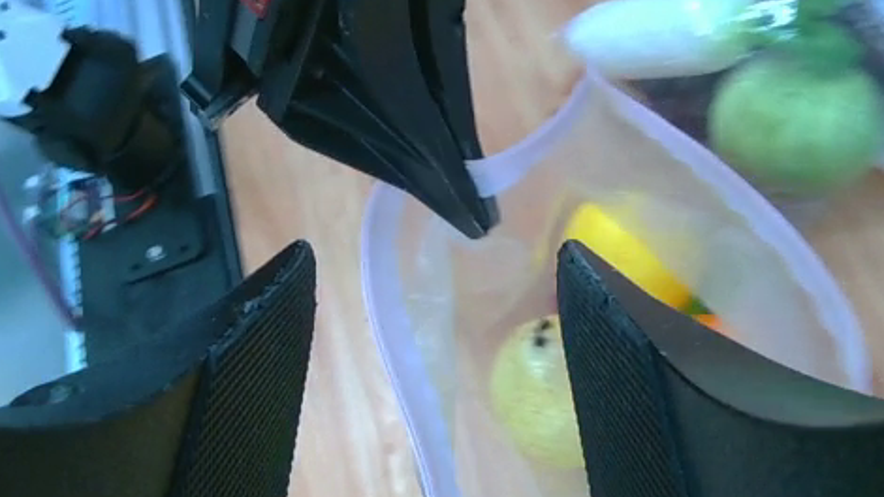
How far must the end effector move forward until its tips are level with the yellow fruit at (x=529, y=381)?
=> ~6.0 cm
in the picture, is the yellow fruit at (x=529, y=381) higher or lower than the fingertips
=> lower
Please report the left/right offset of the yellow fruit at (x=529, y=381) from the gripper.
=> right by 4.1 cm
